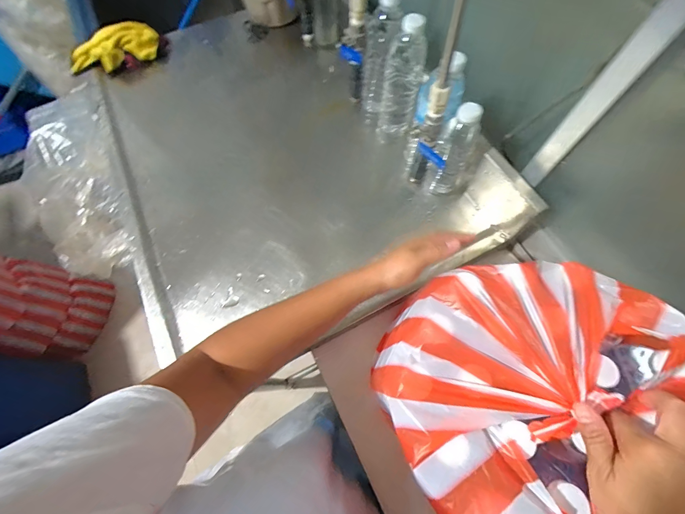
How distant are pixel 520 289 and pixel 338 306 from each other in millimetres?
202

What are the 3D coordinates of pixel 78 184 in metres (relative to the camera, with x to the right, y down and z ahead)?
(-0.797, -0.218, 0.917)

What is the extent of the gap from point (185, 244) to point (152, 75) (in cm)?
49.3

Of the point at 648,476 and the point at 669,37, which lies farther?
the point at 669,37

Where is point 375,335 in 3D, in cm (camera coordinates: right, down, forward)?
(5.4, 12.9, 50.2)

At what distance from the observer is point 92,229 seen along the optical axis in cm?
88.6

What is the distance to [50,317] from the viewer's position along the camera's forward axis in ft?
3.44

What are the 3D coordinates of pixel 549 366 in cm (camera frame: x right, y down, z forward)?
(20.3, 10.7, 29.8)

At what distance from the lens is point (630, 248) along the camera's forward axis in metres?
0.59

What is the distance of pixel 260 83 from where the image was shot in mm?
1120

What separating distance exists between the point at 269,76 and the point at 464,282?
1.13m

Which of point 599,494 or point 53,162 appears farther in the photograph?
point 53,162

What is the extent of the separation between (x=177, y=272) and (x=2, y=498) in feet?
1.38

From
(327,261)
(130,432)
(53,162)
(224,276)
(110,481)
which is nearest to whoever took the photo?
(110,481)

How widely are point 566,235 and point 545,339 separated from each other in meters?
0.46

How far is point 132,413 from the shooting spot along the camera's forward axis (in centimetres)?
21.5

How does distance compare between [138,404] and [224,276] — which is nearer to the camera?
[138,404]

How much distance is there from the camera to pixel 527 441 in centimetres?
27.8

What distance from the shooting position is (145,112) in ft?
2.45

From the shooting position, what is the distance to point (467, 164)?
0.55 metres

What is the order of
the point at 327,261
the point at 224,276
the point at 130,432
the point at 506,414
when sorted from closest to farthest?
1. the point at 130,432
2. the point at 506,414
3. the point at 224,276
4. the point at 327,261

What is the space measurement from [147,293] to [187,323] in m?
0.09

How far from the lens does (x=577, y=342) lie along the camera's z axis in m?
0.31
